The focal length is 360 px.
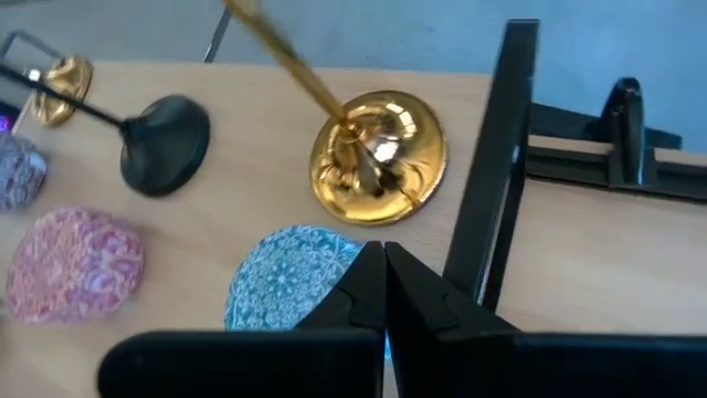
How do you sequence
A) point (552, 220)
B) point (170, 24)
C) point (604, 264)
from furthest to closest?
point (170, 24) → point (552, 220) → point (604, 264)

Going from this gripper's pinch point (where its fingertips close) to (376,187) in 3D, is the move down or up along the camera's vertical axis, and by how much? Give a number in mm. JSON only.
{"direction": "up", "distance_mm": 22}

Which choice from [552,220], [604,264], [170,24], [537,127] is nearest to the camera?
[604,264]

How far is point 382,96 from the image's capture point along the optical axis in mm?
173

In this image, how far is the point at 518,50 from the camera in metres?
0.124

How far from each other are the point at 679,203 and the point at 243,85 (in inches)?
11.63

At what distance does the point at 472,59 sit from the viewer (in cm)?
124.1

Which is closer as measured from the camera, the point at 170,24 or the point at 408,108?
the point at 408,108

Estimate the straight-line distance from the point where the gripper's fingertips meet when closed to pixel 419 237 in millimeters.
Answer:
49

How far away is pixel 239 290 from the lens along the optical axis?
0.460 ft

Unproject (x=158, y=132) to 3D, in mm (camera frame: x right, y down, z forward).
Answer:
(-114, -38, 212)

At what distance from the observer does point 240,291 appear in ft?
0.458

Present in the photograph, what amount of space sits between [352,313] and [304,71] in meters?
0.075

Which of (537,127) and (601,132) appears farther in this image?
(537,127)

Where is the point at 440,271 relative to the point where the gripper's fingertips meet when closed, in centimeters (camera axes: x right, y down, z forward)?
(2.6, 1.2, 3.8)

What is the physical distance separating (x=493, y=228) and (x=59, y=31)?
346.7cm

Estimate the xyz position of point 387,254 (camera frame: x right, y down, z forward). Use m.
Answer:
(0.009, 0.015, 0.095)

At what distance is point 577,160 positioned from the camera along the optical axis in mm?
260

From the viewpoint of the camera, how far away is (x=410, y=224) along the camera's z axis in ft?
0.515

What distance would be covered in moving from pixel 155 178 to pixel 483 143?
188mm

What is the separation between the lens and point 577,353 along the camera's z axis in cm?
3.5

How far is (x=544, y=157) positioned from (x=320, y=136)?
0.607 ft

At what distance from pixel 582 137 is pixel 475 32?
115.8 cm

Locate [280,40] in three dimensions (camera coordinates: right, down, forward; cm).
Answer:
(-2.0, -4.2, 9.8)

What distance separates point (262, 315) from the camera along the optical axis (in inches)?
5.17

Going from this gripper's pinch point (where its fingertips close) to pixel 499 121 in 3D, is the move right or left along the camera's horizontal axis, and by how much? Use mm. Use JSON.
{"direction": "right", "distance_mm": 39}

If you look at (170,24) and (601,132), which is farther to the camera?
(170,24)
